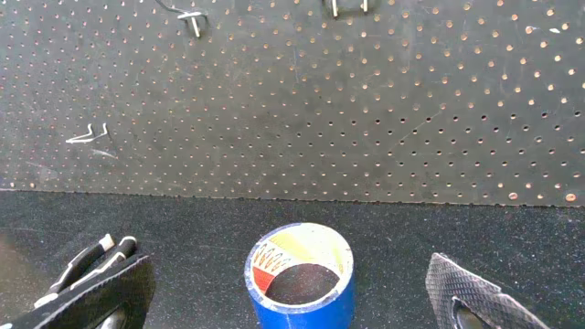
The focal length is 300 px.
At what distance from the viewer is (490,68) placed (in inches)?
11.03

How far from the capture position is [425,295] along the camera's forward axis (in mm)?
253

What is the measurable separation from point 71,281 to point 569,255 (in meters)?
0.493

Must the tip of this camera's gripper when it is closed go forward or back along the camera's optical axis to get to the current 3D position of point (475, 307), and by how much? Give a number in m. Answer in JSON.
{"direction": "back", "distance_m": 0.025}

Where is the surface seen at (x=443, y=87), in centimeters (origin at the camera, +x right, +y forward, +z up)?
(15.3, 29.8, 8.0)

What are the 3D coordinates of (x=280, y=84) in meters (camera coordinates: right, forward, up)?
(-0.012, 0.341, 0.094)

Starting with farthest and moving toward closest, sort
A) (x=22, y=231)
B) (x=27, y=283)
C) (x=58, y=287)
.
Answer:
(x=22, y=231)
(x=27, y=283)
(x=58, y=287)

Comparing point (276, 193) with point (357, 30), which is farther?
point (276, 193)

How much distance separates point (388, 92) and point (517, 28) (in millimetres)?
119

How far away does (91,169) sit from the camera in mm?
475

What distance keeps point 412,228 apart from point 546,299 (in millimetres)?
120

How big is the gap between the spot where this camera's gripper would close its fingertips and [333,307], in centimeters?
13.1

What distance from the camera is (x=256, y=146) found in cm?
38.3

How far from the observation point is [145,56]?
36.9 centimetres

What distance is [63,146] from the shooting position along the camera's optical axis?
47.0cm

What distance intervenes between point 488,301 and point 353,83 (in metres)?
0.277

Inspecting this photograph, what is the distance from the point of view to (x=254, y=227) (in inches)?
14.40

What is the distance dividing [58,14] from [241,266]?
15.28 inches

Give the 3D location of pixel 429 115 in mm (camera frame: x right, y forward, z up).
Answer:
(145, 313, 54)

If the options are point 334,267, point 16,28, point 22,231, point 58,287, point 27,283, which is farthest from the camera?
point 22,231

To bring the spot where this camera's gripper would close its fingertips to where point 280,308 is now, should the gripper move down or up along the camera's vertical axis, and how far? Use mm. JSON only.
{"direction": "down", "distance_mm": 66}

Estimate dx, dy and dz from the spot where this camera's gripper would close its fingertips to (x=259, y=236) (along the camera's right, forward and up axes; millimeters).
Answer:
(-37, 250, -50)

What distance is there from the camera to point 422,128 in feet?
1.051

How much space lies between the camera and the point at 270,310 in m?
0.205

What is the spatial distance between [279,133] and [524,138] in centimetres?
25.9

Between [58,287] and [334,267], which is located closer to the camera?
[334,267]

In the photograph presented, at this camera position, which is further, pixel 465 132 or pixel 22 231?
pixel 22 231
